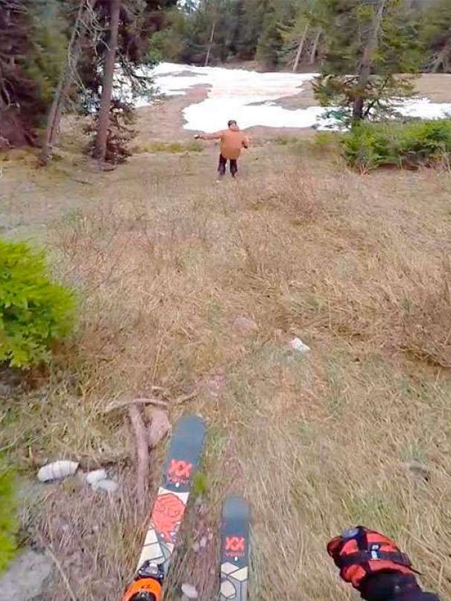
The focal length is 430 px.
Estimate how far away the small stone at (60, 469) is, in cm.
198.8
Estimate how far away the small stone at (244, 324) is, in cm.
312.7
